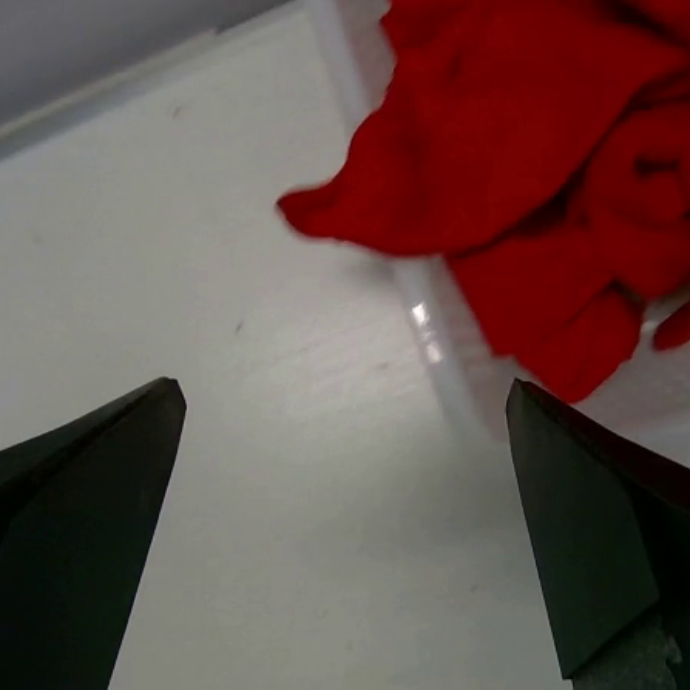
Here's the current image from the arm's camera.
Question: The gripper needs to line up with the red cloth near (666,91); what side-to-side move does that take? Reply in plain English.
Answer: Best guess: 13.3 centimeters right.

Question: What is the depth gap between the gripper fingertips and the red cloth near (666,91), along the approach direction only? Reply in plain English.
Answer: Looks like 16.1 centimeters.

